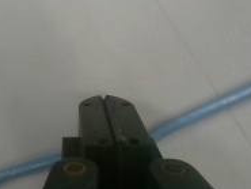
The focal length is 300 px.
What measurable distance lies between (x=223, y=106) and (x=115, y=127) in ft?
0.15

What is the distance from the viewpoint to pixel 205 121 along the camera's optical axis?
109mm

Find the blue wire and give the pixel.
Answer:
[229,98]

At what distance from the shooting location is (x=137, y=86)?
0.371ft

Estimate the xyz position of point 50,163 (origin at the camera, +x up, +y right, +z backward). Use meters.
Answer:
(-0.027, -0.029, -0.111)

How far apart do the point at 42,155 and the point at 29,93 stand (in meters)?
0.03

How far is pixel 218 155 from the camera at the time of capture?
10.7cm

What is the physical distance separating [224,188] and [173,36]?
57 millimetres

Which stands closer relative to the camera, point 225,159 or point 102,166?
point 102,166

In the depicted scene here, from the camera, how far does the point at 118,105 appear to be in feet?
0.36

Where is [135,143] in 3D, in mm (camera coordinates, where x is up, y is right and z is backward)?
(-13, 2, -77)

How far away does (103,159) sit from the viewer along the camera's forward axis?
7.4cm

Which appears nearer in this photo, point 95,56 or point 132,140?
point 132,140

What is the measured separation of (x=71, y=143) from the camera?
0.275 ft

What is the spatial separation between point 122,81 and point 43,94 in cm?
3.2

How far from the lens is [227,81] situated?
0.11 m

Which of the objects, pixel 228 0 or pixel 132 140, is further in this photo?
pixel 228 0

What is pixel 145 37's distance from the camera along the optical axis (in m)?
0.12
